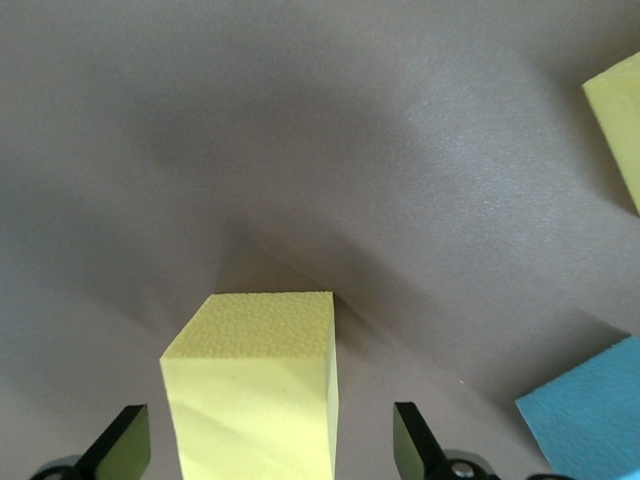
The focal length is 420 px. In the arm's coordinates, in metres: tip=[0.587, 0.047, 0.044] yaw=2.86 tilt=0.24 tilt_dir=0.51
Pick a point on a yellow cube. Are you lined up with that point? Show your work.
Yellow cube: pixel (255, 376)
Where the gripper would land: (271, 410)
Error right in the picture: about -0.003 m
Error up in the picture: about 0.021 m
Picture right, in the arm's axes = (cos(yaw), sin(yaw)) = (cos(2.86), sin(2.86)) = (-0.961, 0.278)
Picture up, in the arm's axes = (-sin(yaw), cos(yaw)) = (-0.278, -0.961)
Move = error right * picture right + error up * picture up = -0.003 * (-0.961, 0.278) + 0.021 * (-0.278, -0.961) = (-0.003, -0.021) m
Goal = tip + move = (0.587, 0.047) + (-0.003, -0.021) = (0.584, 0.026) m
Distance to move = sqrt((-0.003)^2 + (-0.021)^2) = 0.021 m
Lined up (within 0.02 m)? 0.021 >= 0.02, so no
